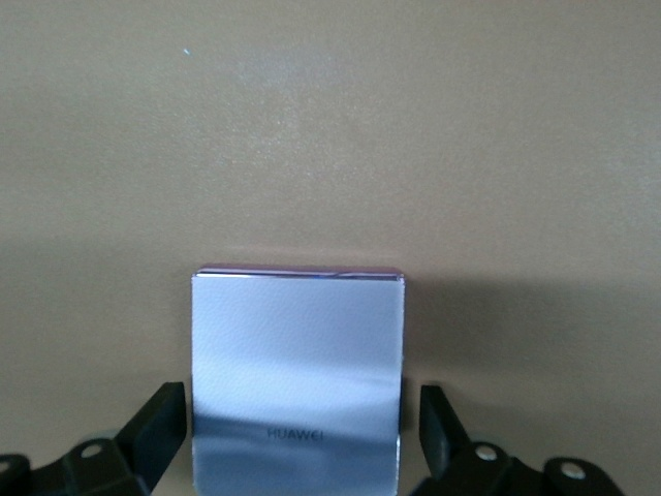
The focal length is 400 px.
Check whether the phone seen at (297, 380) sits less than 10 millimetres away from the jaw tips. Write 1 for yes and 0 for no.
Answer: 0
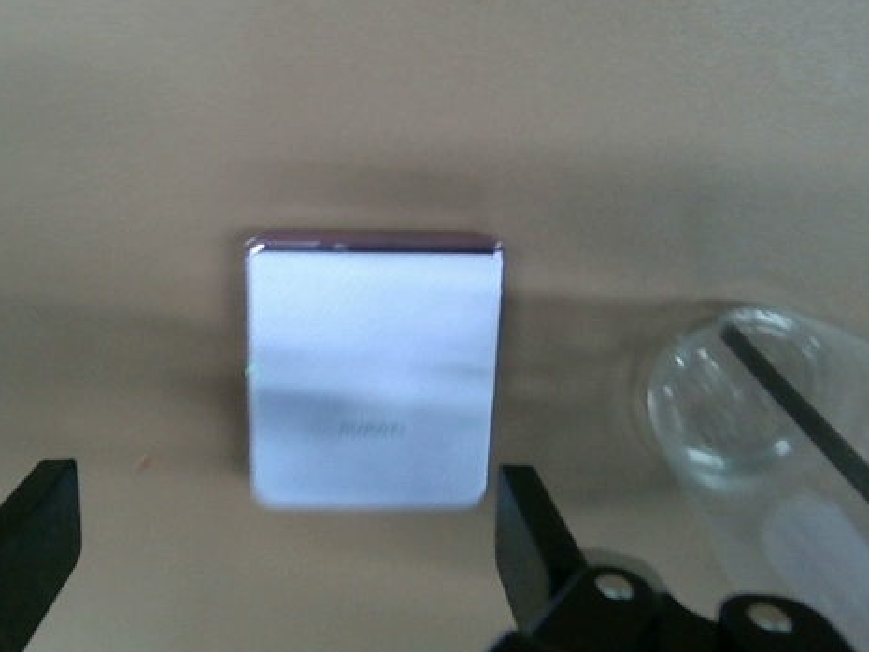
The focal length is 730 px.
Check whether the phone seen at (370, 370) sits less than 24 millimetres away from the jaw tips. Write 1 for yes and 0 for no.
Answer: 0
